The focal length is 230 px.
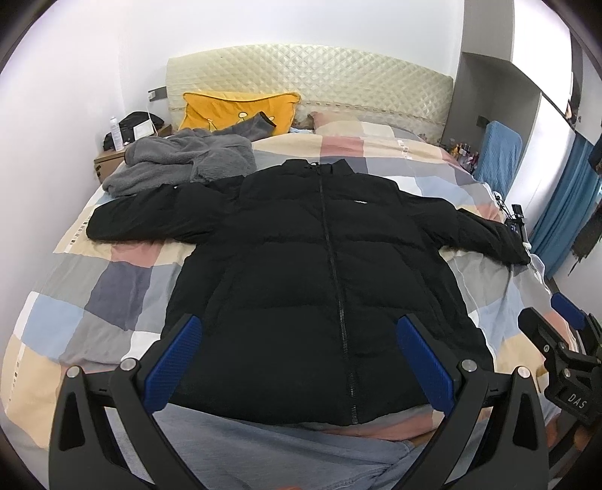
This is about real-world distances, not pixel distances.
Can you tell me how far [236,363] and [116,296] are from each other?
34.6 cm

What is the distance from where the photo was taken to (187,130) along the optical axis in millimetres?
866

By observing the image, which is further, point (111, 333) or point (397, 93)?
point (397, 93)

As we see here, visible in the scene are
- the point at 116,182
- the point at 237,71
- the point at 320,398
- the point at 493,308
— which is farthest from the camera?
the point at 237,71

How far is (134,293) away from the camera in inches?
15.62

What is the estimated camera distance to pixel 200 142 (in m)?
0.805

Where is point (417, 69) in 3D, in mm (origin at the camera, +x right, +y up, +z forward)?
(704, 1058, 920)

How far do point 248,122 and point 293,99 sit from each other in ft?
0.910

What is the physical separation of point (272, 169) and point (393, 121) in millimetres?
995

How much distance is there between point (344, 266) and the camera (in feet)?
1.342

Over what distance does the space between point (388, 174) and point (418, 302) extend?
570mm

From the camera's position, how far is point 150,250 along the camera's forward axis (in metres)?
0.485

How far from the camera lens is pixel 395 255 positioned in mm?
440

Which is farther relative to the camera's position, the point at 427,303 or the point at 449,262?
the point at 449,262

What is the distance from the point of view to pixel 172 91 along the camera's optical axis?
999mm

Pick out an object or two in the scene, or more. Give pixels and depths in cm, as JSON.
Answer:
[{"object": "yellow pillow", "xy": [233, 109], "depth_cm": 101.9}, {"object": "checked quilt", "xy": [113, 287], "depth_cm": 40.0}, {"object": "black puffer jacket", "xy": [301, 271], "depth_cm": 39.3}, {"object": "nightstand", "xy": [113, 155], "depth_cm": 95.0}, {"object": "padded headboard", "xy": [309, 79], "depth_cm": 103.1}, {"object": "grey fleece garment", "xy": [181, 158], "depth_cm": 69.0}]

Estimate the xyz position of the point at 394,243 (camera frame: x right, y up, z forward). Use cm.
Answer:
(20.9, 1.1, 47.2)

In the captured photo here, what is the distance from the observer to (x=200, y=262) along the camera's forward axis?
0.427 m
